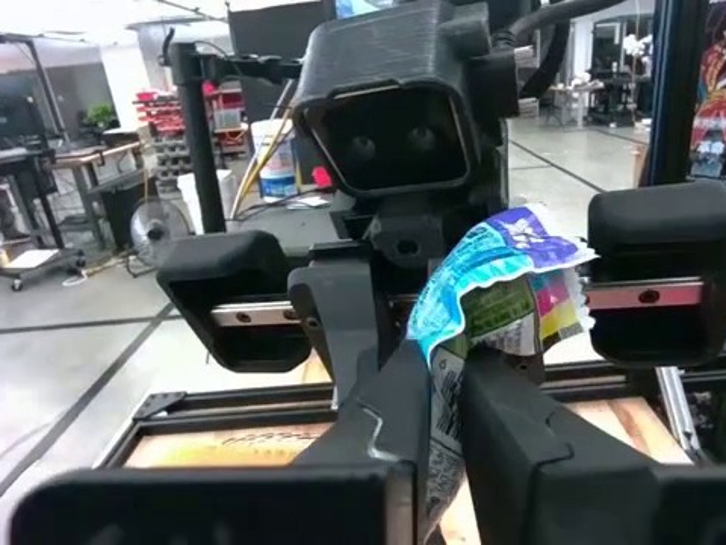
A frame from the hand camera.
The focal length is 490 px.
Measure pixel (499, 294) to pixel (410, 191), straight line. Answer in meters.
0.066 meters.
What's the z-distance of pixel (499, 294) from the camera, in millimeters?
105 millimeters.
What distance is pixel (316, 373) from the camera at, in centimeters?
82.3 centimeters.
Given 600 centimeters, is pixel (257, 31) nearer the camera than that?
Yes.
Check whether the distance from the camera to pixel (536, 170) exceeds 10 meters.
No.
